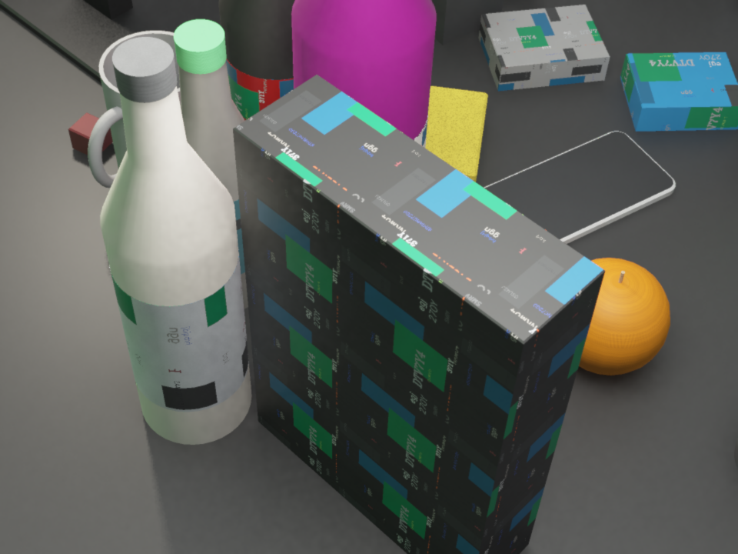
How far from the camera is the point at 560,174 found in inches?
37.31

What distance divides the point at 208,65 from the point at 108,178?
0.218 metres

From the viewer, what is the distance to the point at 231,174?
29.73 inches

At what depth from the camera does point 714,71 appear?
1003mm

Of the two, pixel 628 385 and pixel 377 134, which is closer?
pixel 377 134

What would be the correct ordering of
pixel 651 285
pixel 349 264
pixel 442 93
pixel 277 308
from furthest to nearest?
pixel 442 93, pixel 651 285, pixel 277 308, pixel 349 264

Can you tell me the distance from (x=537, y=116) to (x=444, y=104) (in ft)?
0.288

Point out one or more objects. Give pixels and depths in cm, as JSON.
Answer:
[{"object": "phone", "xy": [586, 186], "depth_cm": 94.0}]

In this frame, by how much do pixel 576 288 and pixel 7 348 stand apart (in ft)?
1.529

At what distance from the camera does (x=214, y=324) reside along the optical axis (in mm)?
701

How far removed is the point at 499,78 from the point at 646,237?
0.648ft

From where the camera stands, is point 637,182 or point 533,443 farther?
point 637,182

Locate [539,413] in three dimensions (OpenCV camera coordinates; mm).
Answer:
(86, 69, 592)

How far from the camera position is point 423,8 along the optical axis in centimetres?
69.9

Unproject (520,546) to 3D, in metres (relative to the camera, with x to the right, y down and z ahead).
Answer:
(0.095, 0.168, 0.734)

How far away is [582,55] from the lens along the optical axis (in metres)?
1.012

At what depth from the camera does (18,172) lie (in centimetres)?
94.5

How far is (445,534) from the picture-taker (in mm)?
682
